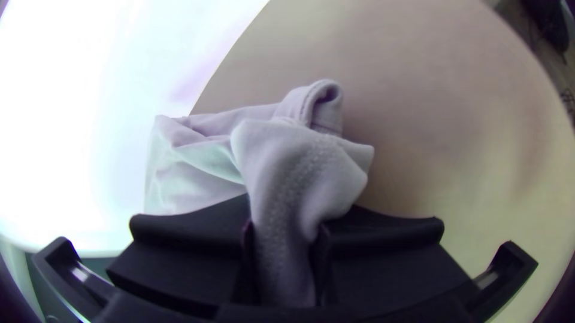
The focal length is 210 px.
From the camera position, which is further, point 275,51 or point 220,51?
point 220,51

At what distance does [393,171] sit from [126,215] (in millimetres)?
710

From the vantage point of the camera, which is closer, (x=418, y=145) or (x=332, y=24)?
(x=418, y=145)

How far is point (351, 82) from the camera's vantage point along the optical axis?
0.107 metres

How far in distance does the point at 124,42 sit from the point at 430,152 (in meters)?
0.268

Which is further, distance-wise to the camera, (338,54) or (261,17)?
(261,17)

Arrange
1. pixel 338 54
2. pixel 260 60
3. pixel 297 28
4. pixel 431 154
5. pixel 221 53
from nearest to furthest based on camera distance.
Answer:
pixel 431 154 → pixel 338 54 → pixel 297 28 → pixel 260 60 → pixel 221 53

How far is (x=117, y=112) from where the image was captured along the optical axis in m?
0.207

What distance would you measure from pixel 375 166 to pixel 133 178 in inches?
17.45

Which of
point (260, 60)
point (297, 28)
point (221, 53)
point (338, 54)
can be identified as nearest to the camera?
point (338, 54)

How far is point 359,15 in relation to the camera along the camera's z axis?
0.104 meters

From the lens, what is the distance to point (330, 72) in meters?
0.116

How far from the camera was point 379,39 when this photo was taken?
0.096m

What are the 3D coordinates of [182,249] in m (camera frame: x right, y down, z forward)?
(-0.023, 0.025, 0.037)

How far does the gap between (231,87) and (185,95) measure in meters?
0.102

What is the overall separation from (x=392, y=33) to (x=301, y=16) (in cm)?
7.0

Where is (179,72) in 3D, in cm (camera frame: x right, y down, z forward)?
(-12.7, -7.7, 21.3)

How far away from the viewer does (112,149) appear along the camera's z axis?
0.250 meters

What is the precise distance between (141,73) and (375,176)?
9.91 inches

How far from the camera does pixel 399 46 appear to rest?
89 millimetres

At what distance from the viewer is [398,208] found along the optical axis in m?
0.086

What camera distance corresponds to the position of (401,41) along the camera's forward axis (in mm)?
88

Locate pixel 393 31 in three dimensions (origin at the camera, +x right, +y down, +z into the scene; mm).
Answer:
(58, -57, 90)
